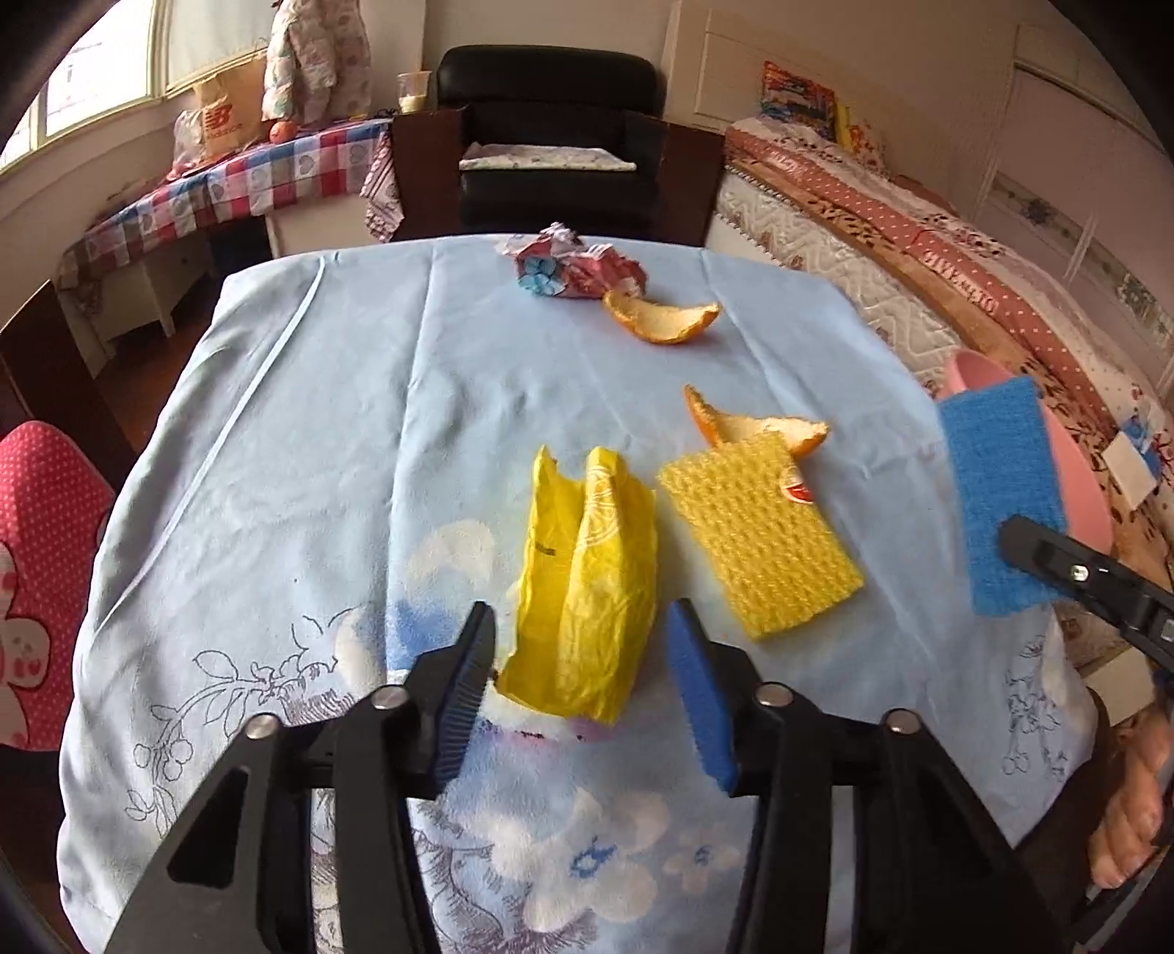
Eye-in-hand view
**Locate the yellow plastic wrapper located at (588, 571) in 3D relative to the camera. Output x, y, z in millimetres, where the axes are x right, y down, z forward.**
(1, 21, 129)

